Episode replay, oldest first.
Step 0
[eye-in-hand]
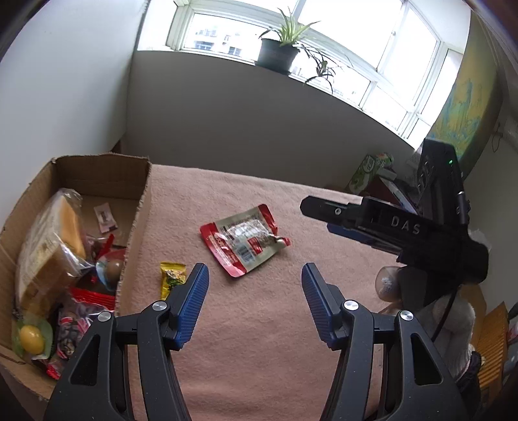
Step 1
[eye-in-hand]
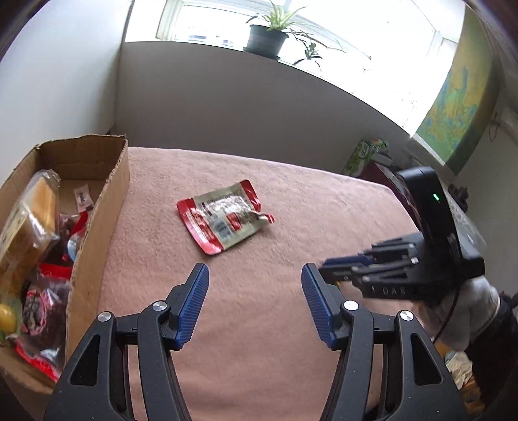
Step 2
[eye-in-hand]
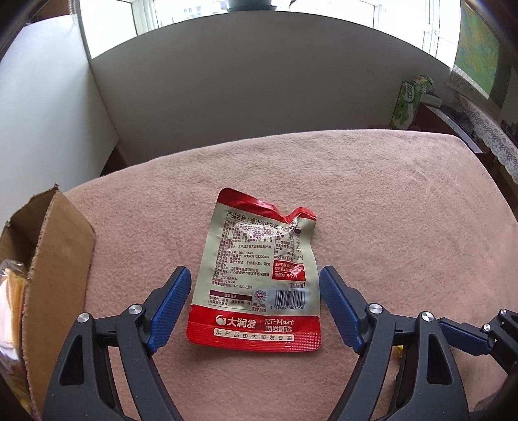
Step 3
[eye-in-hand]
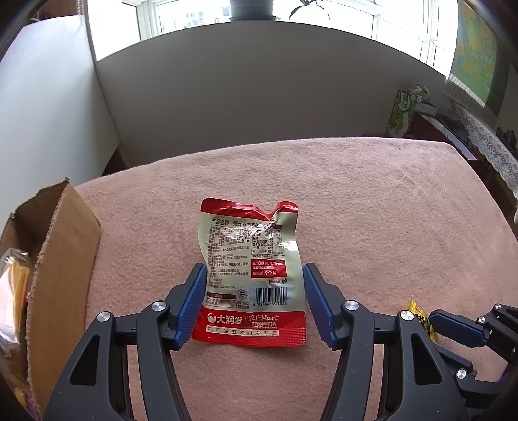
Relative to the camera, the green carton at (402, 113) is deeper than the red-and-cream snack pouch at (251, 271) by 47.9 cm.
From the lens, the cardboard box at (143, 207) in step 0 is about 16.8 cm away.
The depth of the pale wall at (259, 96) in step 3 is 55.5 cm.
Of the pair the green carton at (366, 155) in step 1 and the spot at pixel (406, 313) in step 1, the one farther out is the green carton at (366, 155) in step 1.
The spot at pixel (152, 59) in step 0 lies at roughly 43.5 cm from the camera.
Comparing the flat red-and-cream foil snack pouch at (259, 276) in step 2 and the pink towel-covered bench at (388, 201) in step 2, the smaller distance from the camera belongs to the flat red-and-cream foil snack pouch.
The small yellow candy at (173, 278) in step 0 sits 17.5 cm from the camera.
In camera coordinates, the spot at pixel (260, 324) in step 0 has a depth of 17.7 cm.
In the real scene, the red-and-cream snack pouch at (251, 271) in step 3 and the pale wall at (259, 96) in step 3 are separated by 60.3 cm, point to point.
